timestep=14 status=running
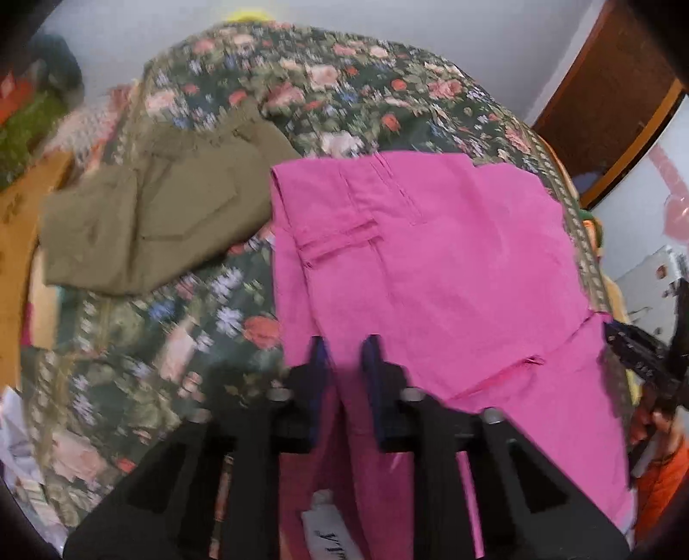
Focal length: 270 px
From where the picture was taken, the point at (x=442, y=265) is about 154 millimeters away.
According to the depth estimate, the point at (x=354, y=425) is 103 millimeters from the camera.
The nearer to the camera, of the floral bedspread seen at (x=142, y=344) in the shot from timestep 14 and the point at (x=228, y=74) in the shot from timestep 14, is the floral bedspread seen at (x=142, y=344) in the shot from timestep 14.
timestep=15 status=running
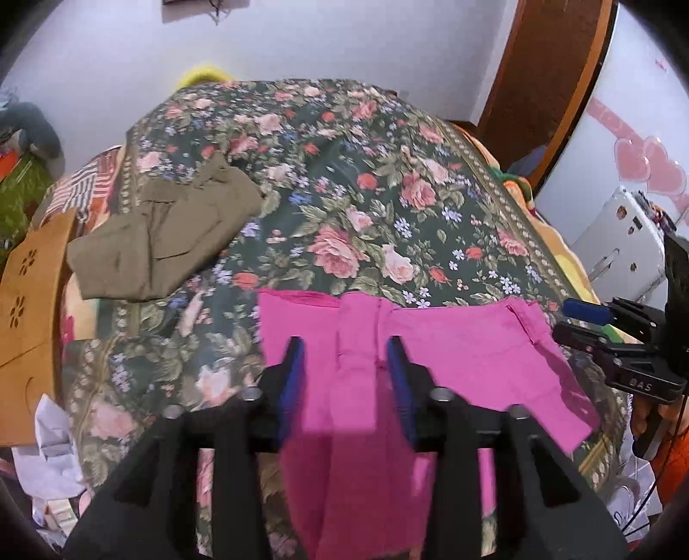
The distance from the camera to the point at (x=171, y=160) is 394 millimeters.
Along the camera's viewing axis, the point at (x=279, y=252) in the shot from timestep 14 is 146 millimeters out.
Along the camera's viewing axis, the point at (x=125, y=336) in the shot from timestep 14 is 168 millimeters out.
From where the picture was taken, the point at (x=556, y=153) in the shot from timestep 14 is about 1401 millimeters away.
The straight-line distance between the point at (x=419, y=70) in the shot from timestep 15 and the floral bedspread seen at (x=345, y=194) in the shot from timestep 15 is 1780 millimeters.
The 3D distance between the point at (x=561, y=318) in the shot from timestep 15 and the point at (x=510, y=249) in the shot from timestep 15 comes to 121 millimeters.
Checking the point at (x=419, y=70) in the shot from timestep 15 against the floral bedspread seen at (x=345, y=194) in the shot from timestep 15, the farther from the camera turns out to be the point at (x=419, y=70) in the shot from timestep 15.
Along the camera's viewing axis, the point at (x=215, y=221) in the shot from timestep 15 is 317 millimeters out.
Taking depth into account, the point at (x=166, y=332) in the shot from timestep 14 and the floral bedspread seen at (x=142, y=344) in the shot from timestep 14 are 28 millimeters apart.
